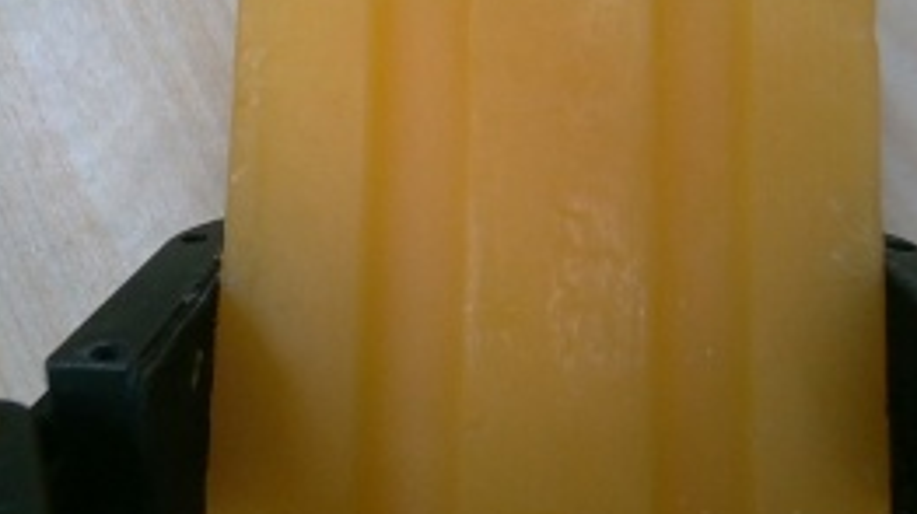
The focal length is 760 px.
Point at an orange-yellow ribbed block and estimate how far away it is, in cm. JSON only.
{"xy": [547, 428], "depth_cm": 7.5}
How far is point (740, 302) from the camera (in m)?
0.077
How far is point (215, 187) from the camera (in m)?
0.119
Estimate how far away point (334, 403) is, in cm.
7.6
